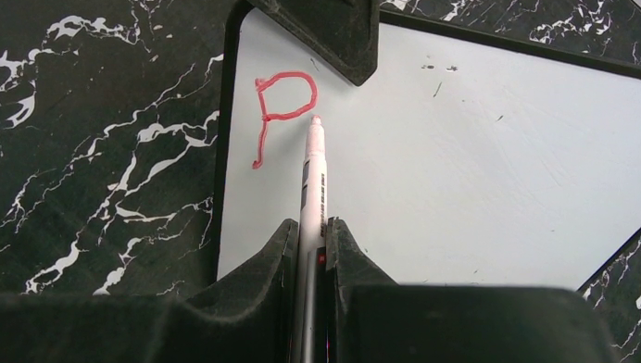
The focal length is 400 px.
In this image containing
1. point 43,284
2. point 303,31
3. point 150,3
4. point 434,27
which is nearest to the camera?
point 303,31

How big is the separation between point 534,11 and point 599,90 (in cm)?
29.8

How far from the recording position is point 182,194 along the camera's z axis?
1.031 feet

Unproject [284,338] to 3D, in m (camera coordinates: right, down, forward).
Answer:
(-0.008, 0.037, 0.095)

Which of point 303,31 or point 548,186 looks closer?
point 303,31

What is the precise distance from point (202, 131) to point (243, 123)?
141 millimetres

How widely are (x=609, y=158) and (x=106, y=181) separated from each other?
34.1 centimetres

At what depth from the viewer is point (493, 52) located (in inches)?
7.31

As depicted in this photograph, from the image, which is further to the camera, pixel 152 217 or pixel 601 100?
pixel 152 217

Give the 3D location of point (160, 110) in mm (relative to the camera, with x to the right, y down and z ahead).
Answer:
(-127, -56, 323)

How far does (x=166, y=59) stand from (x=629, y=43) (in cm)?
52.6

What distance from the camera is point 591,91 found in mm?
202

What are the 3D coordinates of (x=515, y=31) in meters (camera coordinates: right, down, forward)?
(0.214, -0.165, 0.430)

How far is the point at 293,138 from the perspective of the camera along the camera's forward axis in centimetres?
20.8

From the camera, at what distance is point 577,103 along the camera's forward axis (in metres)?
0.207

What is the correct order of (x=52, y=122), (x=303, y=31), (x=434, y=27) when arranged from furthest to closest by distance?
(x=52, y=122)
(x=434, y=27)
(x=303, y=31)

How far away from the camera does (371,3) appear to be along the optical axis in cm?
15.4

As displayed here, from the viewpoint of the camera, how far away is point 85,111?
1.016 feet

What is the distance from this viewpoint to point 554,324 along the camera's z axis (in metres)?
0.032

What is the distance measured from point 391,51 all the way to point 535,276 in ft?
0.748

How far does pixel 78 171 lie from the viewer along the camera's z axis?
0.300m

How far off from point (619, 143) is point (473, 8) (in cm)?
25.5

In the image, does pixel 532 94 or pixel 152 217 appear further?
pixel 152 217
